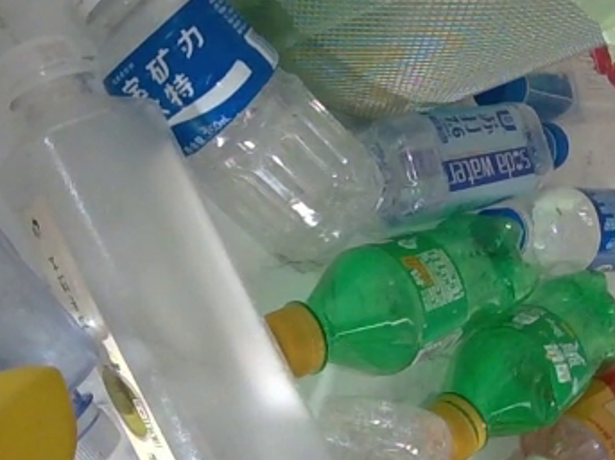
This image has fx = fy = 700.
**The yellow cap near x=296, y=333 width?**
It measures about 1.9 cm.

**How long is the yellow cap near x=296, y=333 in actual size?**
Probably 2.9 cm.

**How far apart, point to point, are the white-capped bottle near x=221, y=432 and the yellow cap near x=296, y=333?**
The distance is about 5.4 cm.

